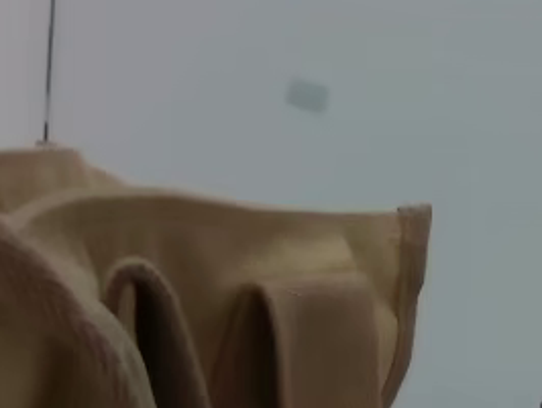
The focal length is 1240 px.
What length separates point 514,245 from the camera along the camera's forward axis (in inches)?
36.20

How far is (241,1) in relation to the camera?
0.936m

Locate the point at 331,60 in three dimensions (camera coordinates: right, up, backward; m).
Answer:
(0.045, 0.107, -0.930)

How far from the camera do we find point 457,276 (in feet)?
3.041

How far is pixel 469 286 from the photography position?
3.038 ft

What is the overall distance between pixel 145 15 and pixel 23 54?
98mm

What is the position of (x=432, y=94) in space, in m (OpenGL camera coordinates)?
(0.120, 0.080, -0.921)

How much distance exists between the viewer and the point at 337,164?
935mm

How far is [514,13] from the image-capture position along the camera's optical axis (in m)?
0.907

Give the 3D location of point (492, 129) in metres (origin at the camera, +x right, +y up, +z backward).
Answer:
(0.163, 0.055, -0.916)

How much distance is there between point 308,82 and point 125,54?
14.1cm

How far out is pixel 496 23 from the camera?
910 mm

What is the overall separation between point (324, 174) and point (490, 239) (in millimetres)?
133

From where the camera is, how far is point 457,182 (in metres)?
0.923

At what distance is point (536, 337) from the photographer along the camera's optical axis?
92.0 centimetres
